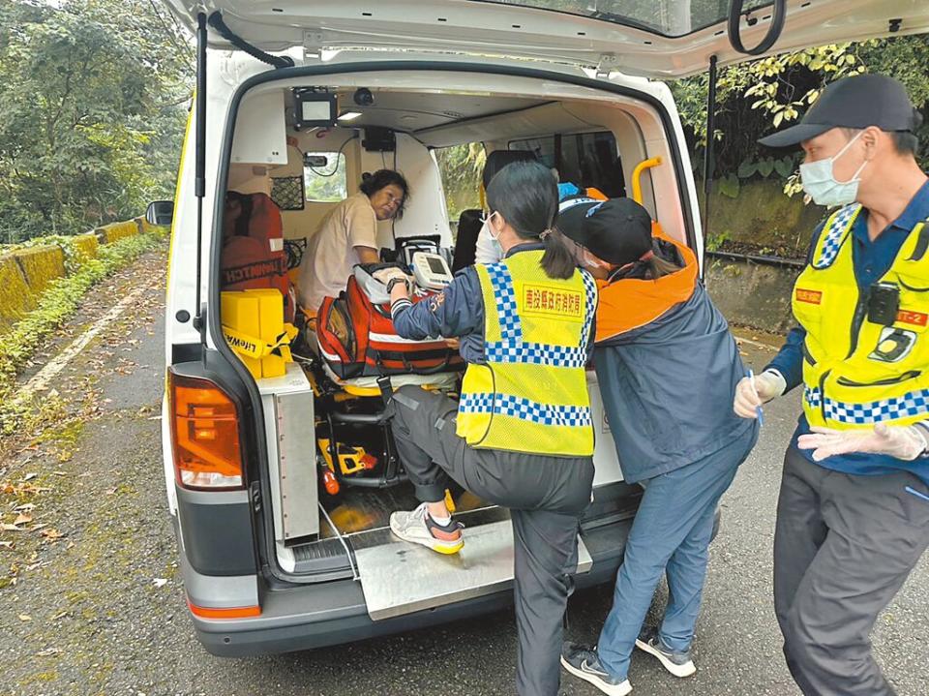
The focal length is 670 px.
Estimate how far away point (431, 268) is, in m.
2.877
